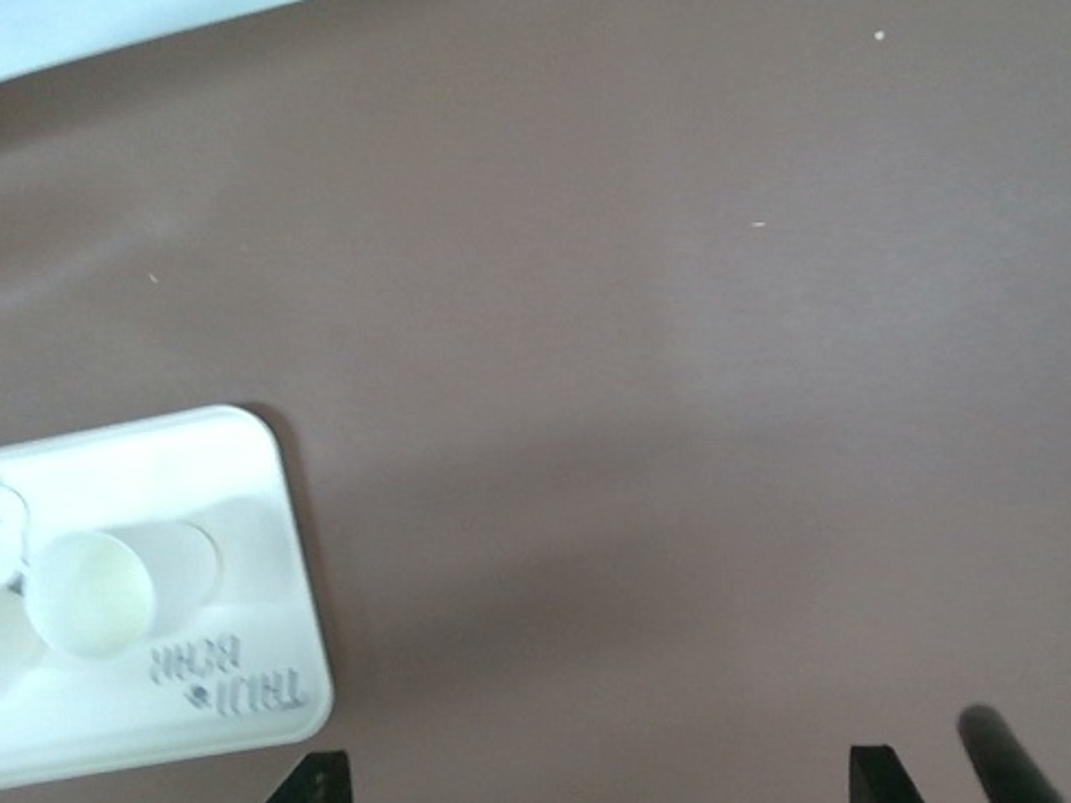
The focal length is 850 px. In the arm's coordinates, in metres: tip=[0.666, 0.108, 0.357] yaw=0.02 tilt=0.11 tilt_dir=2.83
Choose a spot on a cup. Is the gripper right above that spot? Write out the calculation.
Cup: at (105, 590)
Spot straight below the gripper: (692, 502)
Gap right in the image ~ -0.327 m
Gap up in the image ~ -0.037 m
Image right, in the arm's axes = (cos(yaw), sin(yaw)) = (cos(0.02), sin(0.02)) = (1.000, 0.020)
Image up, in the arm's axes = (-sin(yaw), cos(yaw)) = (-0.020, 1.000)
Move = gap right * image right + gap up * image up = -0.327 * (1.000, 0.020) + (-0.037) * (-0.020, 1.000) = (-0.326, -0.044) m
Goal = tip + move = (0.666, 0.108) + (-0.326, -0.044) = (0.340, 0.064) m
Distance to move = sqrt((-0.326)**2 + (-0.044)**2) = 0.329 m
Lined up (within 0.02 m)? 0.329 >= 0.02, so no
